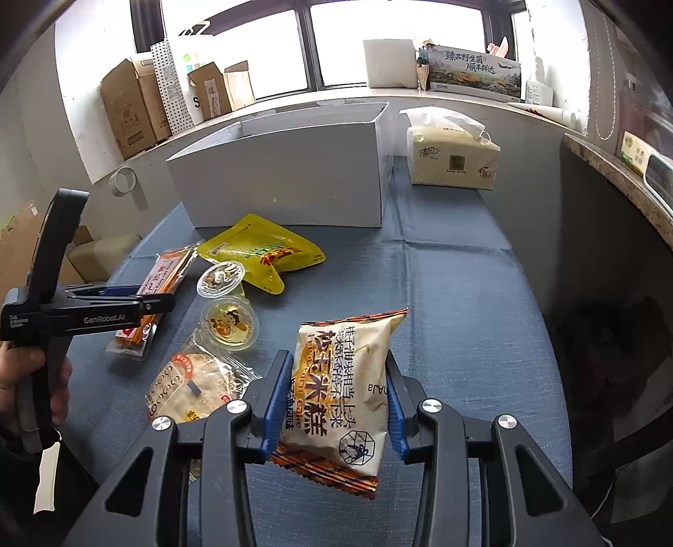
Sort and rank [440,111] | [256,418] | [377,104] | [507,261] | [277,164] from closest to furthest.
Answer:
[256,418] → [507,261] → [277,164] → [440,111] → [377,104]

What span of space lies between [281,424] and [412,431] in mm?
47

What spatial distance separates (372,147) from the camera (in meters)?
0.215

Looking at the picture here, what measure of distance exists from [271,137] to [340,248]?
139mm

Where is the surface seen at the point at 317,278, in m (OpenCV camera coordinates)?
(-0.013, -0.012, 0.240)

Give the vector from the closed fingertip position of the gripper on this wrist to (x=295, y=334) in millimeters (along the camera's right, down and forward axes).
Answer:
(-29, -3, 71)

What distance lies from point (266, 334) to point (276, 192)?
16.8cm

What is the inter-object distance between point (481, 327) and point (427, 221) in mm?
153

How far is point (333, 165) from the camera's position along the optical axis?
24.0 cm

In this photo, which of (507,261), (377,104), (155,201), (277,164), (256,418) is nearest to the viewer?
(256,418)

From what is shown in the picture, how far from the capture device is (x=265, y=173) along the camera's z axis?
0.866 ft

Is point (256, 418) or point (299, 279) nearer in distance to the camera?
point (256, 418)

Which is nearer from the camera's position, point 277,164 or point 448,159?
point 277,164

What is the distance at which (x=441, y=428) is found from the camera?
0.065m

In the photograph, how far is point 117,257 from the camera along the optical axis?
69.3 centimetres

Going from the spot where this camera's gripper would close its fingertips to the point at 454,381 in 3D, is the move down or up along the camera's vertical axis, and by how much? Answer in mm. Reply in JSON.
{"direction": "down", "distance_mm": 24}

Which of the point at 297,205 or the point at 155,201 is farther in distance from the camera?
the point at 155,201

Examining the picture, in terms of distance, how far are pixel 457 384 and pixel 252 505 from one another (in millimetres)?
155

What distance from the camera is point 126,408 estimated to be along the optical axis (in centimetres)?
16.1

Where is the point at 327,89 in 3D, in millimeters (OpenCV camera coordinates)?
(-17, -780, 778)

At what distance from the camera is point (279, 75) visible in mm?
763

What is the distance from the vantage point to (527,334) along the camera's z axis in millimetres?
164

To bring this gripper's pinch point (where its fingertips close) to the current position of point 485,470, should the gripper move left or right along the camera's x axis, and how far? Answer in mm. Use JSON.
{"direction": "right", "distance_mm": 48}

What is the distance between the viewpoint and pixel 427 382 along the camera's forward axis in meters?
0.157

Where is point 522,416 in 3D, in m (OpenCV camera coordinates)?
(0.129, 0.084, 0.124)

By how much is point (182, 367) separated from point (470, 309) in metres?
0.230

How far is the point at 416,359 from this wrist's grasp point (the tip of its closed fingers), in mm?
73
